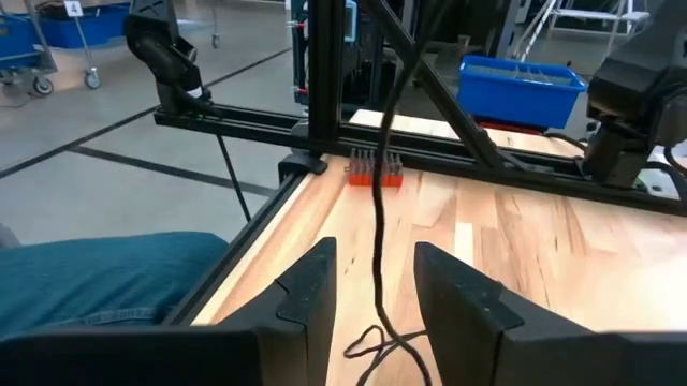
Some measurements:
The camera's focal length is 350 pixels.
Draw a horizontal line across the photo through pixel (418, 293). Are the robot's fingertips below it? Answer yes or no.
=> No.
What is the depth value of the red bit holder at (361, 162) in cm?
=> 44
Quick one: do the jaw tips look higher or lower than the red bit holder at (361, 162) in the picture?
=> Lower.
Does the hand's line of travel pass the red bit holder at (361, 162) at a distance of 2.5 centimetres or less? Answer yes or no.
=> No.
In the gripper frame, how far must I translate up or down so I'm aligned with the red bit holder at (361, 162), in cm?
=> down by 6
